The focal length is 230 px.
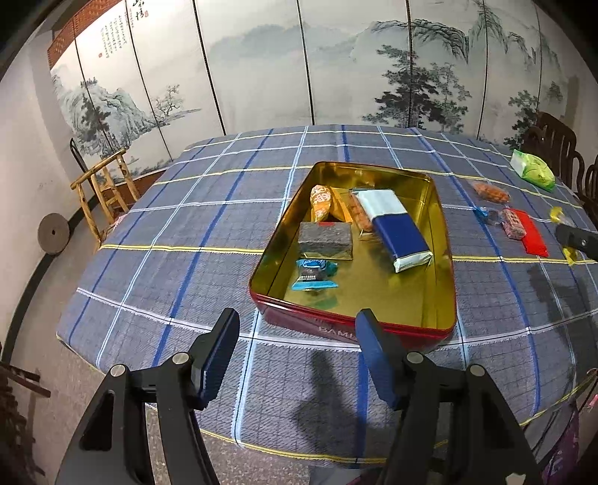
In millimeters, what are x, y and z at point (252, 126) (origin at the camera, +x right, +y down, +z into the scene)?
(-240, -684, 1084)

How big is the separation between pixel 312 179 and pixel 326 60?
0.920 metres

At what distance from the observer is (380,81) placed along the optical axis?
0.802 metres

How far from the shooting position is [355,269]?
0.248 metres

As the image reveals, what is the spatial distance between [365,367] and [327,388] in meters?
0.037

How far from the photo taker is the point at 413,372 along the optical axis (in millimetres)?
64

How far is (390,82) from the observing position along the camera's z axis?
2.598ft

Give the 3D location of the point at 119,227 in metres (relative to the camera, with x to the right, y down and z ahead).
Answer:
(-0.382, -0.057, 0.385)

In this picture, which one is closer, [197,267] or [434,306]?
[434,306]

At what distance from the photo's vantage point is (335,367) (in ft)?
0.594

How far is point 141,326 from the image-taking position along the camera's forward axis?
22.4 centimetres

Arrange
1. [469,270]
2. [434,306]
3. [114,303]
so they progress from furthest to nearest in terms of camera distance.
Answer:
[114,303], [469,270], [434,306]

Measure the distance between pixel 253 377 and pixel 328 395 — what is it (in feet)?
0.222

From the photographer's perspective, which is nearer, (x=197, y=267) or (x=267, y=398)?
(x=267, y=398)

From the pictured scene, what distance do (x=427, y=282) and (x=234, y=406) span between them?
0.751 ft

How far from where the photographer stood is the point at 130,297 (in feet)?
0.840

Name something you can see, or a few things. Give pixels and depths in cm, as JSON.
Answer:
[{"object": "blue checked counter", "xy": [179, 231], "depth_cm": 33.6}, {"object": "painted folding screen", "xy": [262, 67], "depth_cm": 82.7}]

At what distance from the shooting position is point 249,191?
0.383 m
